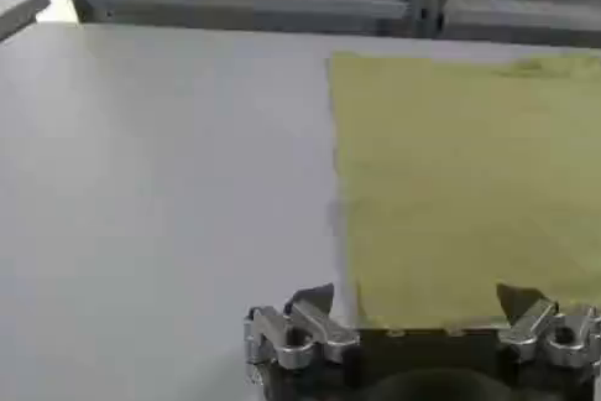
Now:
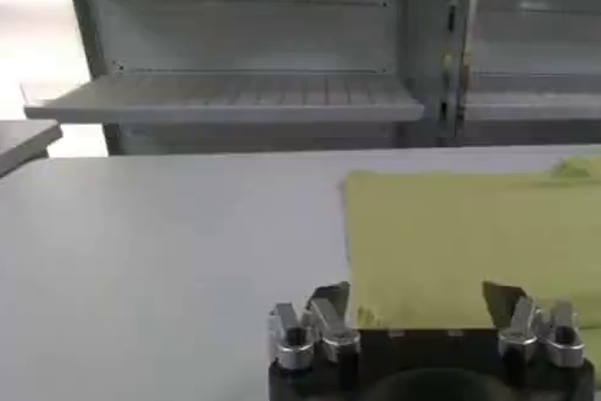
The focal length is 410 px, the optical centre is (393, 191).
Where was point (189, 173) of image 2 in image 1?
[188, 45]
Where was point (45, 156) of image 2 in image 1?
[36, 22]
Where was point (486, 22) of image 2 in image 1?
out of view
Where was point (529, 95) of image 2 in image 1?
[511, 1]
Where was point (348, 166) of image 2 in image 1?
[332, 48]
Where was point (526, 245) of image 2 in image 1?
[478, 117]
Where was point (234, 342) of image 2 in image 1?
[246, 164]
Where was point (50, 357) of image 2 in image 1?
[107, 165]
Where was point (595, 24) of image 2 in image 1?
out of view
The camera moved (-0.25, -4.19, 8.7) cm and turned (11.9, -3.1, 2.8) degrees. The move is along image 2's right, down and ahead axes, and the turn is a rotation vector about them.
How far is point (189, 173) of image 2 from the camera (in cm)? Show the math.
Match in image 1: (188, 45)
Lens distortion: small
With the camera's turn undone = (188, 45) rotated by (-11.9, 3.1, -2.8) degrees = (219, 147)
Shift in x = 219 - 189 = 30 px
Pixels from centre = 219 - 393 = -174 px
Depth = (focal length * move right - pixels from centre * move ahead) / shift = (410 * (-0.25) - (-174) * 8.7) / 30 = (-102.5 - (-1513.8)) / 30 = 1411.3 / 30 = 47.0 cm
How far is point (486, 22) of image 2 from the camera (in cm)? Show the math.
Match in image 1: out of view, so can't triangulate
Depth by eye: about 132.5 cm
